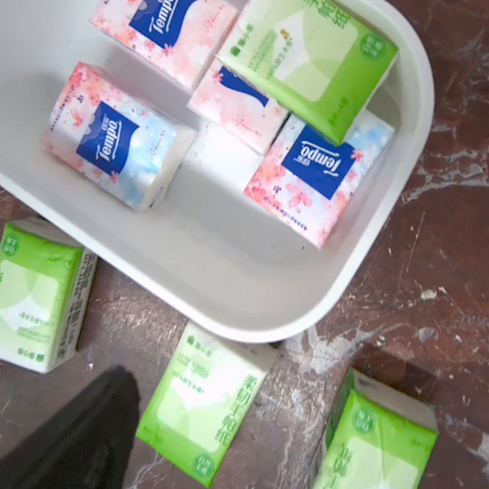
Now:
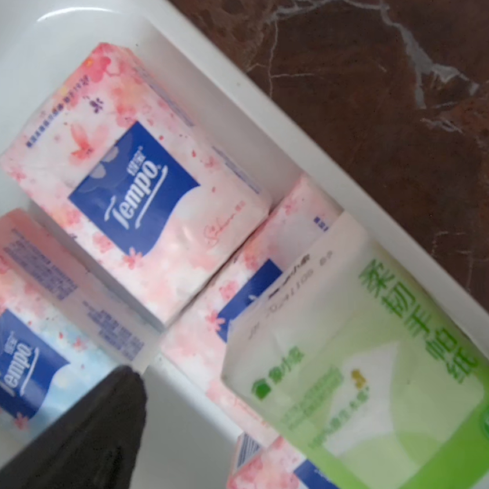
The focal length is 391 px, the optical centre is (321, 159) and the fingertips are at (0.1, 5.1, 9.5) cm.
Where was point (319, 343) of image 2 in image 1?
[260, 19]
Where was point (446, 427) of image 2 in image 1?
[340, 53]
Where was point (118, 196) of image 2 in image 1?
[155, 16]
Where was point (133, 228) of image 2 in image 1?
[165, 32]
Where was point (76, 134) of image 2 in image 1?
out of view
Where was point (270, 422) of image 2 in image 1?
[242, 68]
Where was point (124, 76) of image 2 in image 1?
out of view
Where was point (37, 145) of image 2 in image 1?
[110, 1]
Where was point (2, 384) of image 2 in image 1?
[101, 154]
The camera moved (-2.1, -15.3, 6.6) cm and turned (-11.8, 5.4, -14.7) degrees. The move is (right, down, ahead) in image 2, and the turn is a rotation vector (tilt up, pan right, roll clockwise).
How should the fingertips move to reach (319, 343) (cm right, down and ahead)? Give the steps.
In image 1: (260, 19)
Lens distortion: small
Without the rotation = (260, 19) rotated by (11.8, -5.4, 14.7) degrees = (267, -101)
Shift in y = -101 - 343 = -444 px
Pixels from centre = -101 - 159 = -260 px
Depth = (focal length * move down - pixels from centre * move ahead) / shift = (391 * (-15.3) - (-260) * 6.6) / (-444) = (-5982.3 - (-1716)) / (-444) = -4266.3 / (-444) = 9.6 cm
Right of the camera ~ 0.0 cm
Down from the camera ~ 4.2 cm
Offset = (right, down, depth) - fingertips = (0.0, 4.2, 9.6) - (0.1, 5.1, 9.5) = (-0.1, -0.9, 0.1) cm
Would the fingertips close on that exact spot? yes
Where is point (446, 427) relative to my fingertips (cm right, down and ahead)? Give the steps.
In image 1: (340, 53)
Lens distortion: small
Without the rotation = (340, 53) rotated by (11.8, -5.4, 14.7) degrees = (343, -34)
Shift in y = -34 - 427 = -461 px
Pixels from centre = -34 - 159 = -193 px
Depth = (focal length * move down - pixels from centre * move ahead) / shift = (391 * (-15.3) - (-193) * 6.6) / (-461) = (-5982.3 - (-1273.8)) / (-461) = -4708.5 / (-461) = 10.2 cm
Right of the camera ~ 3.3 cm
Down from the camera ~ 6.5 cm
Offset = (right, down, depth) - fingertips = (3.3, 6.5, 10.2) - (0.1, 5.1, 9.5) = (3.2, 1.4, 0.7) cm
Would the fingertips close on that exact spot? maybe
